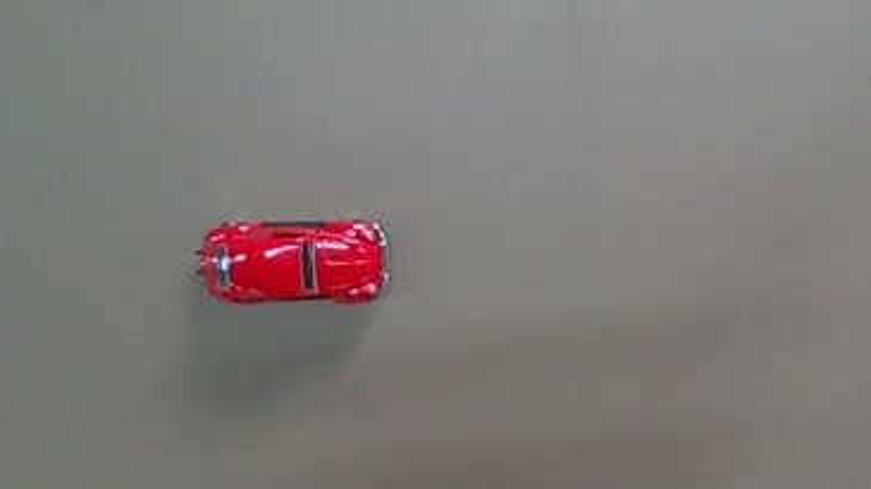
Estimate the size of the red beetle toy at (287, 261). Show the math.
Real span ≈ 10.3 cm
Endpoints: (199, 261), (387, 261)
Span in pixels = 387 - 199 = 188 px
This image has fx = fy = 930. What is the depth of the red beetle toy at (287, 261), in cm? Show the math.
Distance = focal length · real span / span in pixels = 930 · 10.3 / 188 = 51.0 cm
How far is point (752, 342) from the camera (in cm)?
56.1
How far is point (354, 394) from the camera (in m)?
0.57
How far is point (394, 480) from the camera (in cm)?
57.6
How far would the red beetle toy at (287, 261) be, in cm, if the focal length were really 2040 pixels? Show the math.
Distance = focal length · real span / span in pixels = 2040 · 10.3 / 188 = 111.8 cm
